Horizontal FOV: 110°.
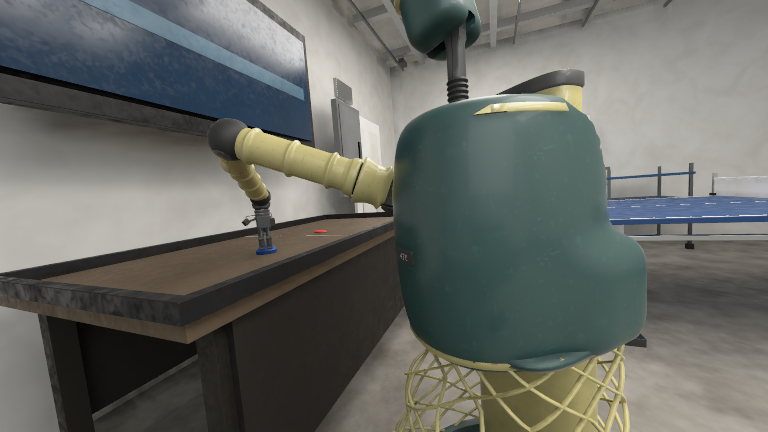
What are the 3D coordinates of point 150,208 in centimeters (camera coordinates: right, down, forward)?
(-137.8, -4.4, 161.2)

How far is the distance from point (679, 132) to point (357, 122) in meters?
4.926

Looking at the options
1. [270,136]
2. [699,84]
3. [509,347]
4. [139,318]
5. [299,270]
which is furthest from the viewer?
[699,84]

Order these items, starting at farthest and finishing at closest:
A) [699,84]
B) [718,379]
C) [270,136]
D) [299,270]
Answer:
[699,84], [718,379], [299,270], [270,136]

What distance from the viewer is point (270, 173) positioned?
250.1cm

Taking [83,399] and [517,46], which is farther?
[517,46]

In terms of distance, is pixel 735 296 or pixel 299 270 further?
pixel 735 296

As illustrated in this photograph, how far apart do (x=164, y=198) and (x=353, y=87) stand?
3.176m

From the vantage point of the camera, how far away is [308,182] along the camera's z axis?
9.898 ft

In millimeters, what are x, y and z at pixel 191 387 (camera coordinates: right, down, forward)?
(-1090, 971, 1547)

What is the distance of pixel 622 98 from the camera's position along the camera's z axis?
172.73 inches

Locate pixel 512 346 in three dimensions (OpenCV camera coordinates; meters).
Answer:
(0.217, 0.220, 0.461)

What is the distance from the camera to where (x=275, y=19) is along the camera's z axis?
211.5cm

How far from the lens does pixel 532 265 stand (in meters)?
0.439

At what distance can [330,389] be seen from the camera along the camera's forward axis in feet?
3.552

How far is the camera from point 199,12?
1.520 metres

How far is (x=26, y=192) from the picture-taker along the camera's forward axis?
1.184 meters

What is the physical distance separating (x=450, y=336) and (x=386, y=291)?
4.001 feet

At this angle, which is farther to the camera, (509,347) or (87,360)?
(87,360)

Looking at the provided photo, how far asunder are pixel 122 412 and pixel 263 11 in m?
2.615

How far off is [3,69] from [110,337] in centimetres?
107.2

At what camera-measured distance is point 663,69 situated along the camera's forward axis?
4174 millimetres

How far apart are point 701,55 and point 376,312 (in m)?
6.052
